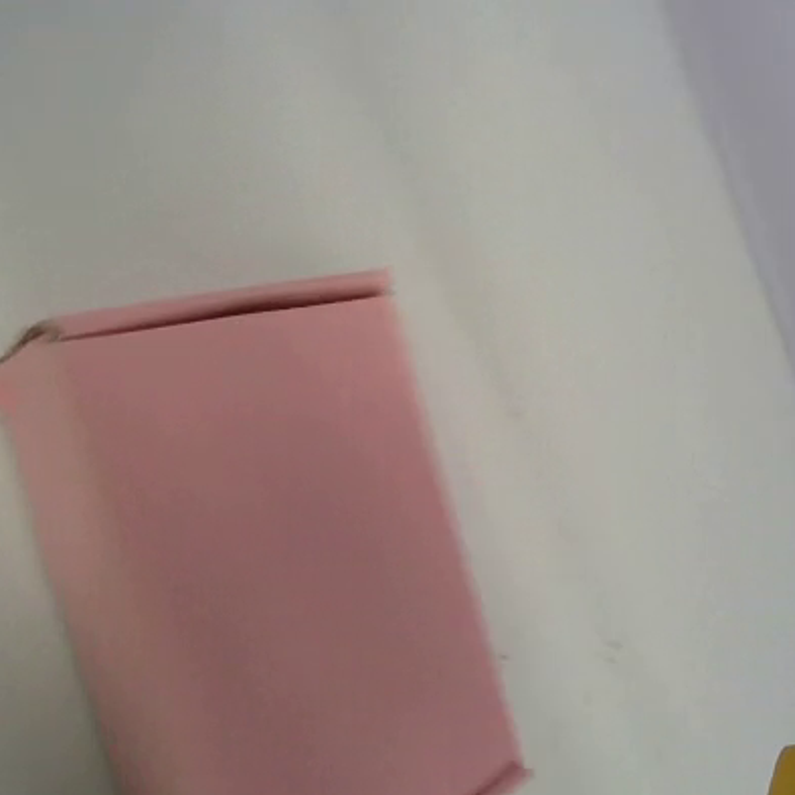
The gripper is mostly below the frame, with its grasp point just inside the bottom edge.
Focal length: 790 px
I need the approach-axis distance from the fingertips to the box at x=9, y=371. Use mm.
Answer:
100 millimetres
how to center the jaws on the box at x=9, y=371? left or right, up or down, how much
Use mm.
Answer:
79 millimetres to the left; 19 millimetres up
